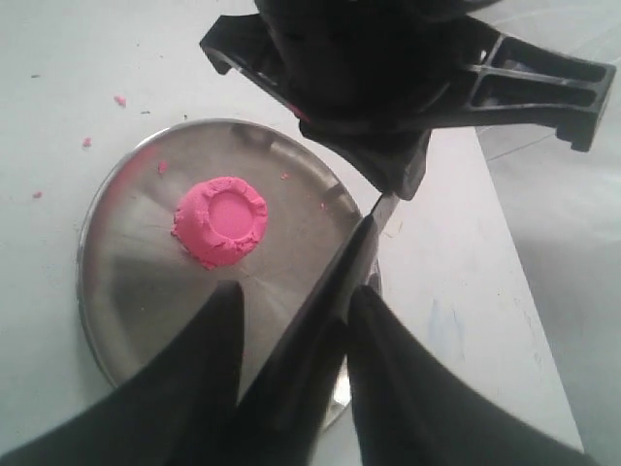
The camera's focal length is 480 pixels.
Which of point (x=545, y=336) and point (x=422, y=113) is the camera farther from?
point (x=545, y=336)
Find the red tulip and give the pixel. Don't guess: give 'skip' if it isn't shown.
skip
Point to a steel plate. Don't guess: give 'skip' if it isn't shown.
(x=126, y=282)
